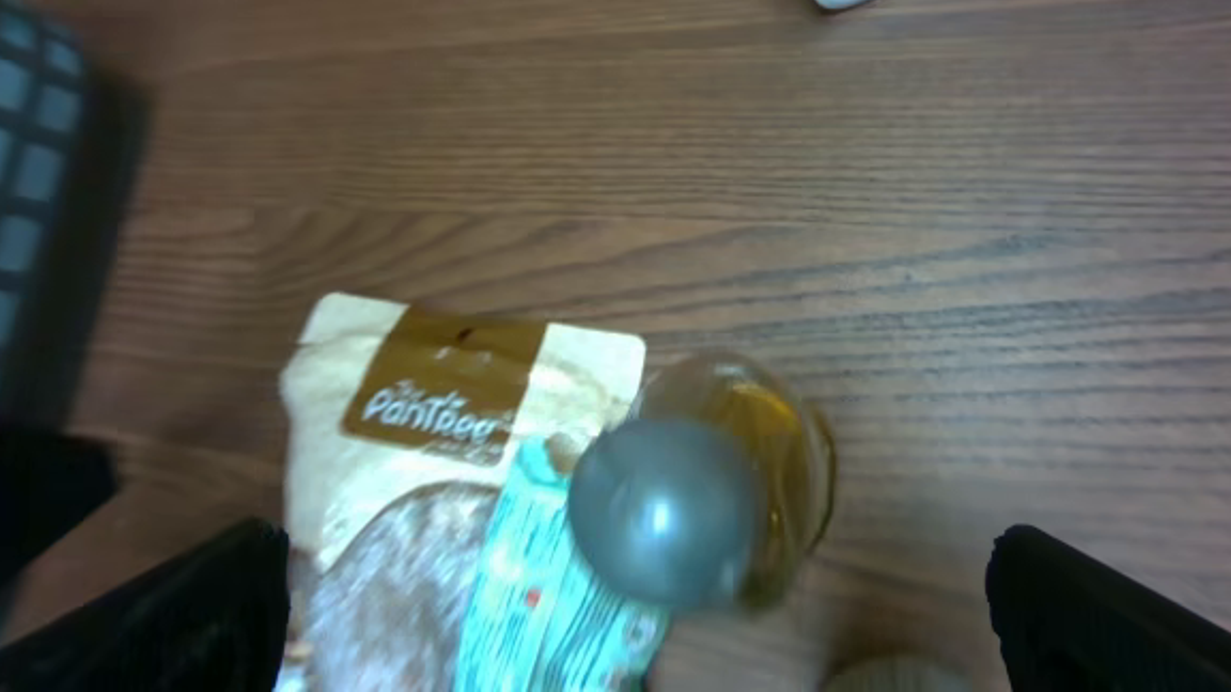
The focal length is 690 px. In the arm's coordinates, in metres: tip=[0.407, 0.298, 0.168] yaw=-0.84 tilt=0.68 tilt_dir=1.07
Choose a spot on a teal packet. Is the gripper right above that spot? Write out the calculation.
Teal packet: at (558, 635)
Where the gripper would land: (669, 551)
Gap right in the picture ~ -0.069 m
Gap up in the picture ~ -0.047 m
Picture right, in the arm's axes = (cos(yaw), sin(yaw)) = (cos(-0.84), sin(-0.84)) = (0.667, -0.745)
Picture up, in the arm's axes = (-sin(yaw), cos(yaw)) = (0.745, 0.667)
Move = gap right * picture right + gap up * picture up = -0.069 * (0.667, -0.745) + (-0.047) * (0.745, 0.667) = (-0.081, 0.020) m
Goal = tip + move = (0.407, 0.298) + (-0.081, 0.020) = (0.326, 0.318) m
Distance to move = sqrt((-0.081)**2 + 0.020**2) = 0.083 m
Lined up (within 0.02 m)? 0.083 >= 0.02, so no
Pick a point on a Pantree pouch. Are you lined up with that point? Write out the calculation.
Pantree pouch: at (419, 391)
Where the gripper would land: (669, 551)
Gap right in the picture ~ -0.141 m
Gap up in the picture ~ 0.035 m
Picture right, in the arm's axes = (cos(yaw), sin(yaw)) = (cos(-0.84), sin(-0.84)) = (0.667, -0.745)
Picture up, in the arm's axes = (-sin(yaw), cos(yaw)) = (0.745, 0.667)
Move = gap right * picture right + gap up * picture up = -0.141 * (0.667, -0.745) + 0.035 * (0.745, 0.667) = (-0.068, 0.128) m
Goal = tip + move = (0.407, 0.298) + (-0.068, 0.128) = (0.339, 0.426) m
Distance to move = sqrt((-0.068)**2 + 0.128**2) = 0.145 m
Lined up (within 0.02 m)? 0.145 >= 0.02, so no
